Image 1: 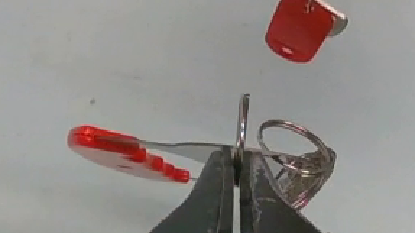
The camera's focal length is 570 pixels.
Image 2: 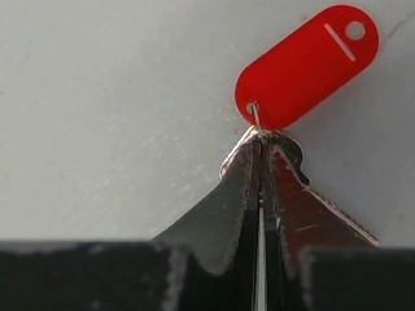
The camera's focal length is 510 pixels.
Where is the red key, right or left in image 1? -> Right
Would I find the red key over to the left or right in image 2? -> Right
